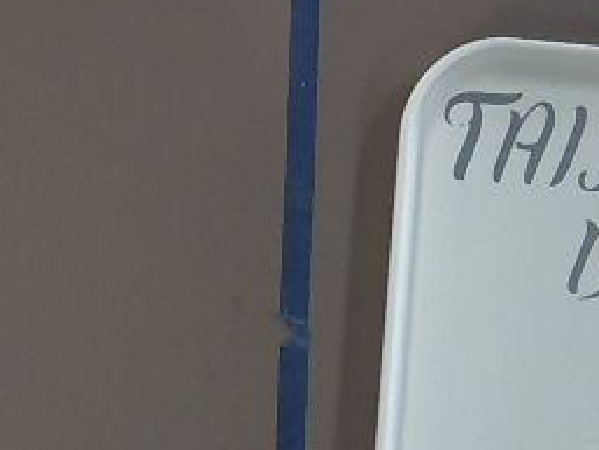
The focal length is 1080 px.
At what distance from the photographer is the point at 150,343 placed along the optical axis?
36.4 centimetres

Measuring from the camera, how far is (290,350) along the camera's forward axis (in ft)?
1.219

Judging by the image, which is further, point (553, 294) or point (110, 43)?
point (553, 294)

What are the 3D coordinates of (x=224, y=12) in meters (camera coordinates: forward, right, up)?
(0.363, -0.025, 0.072)

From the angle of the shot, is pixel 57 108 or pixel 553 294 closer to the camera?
pixel 57 108

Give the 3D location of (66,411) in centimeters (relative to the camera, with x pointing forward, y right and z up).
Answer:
(36.1, -7.8, -6.2)

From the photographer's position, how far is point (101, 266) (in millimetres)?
361

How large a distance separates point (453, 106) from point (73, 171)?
0.131 m

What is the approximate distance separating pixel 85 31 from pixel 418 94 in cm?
11.3

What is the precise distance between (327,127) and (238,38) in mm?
43

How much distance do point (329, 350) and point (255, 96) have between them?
90 millimetres

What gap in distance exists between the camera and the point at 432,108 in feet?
1.217

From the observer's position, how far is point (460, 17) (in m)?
0.376

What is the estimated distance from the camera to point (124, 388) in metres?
0.363

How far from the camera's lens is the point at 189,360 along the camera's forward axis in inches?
14.43

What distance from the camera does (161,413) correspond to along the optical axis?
1.200 ft

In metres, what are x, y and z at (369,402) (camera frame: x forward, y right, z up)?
(0.377, 0.023, -0.060)

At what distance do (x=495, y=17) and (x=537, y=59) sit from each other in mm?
20

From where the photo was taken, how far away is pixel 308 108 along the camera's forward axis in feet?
1.210

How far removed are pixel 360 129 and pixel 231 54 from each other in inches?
1.99
